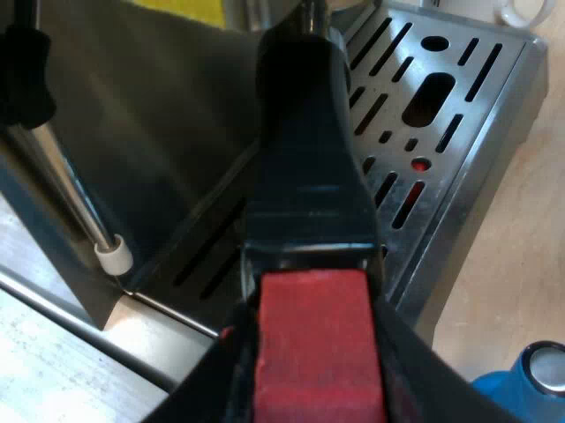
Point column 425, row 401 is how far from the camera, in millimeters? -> 77 mm
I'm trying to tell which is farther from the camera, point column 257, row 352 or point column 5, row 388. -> point column 5, row 388
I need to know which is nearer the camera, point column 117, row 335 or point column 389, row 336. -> point column 389, row 336
